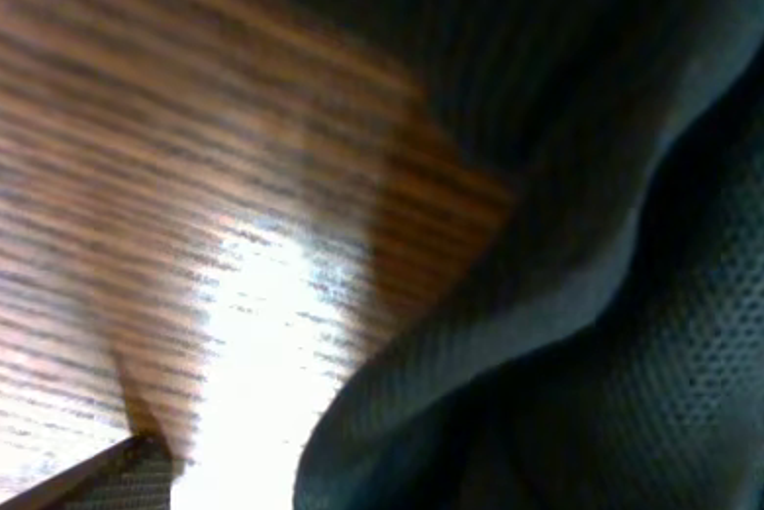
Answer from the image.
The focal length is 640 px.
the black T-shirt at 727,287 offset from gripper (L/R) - 26 mm to the right.
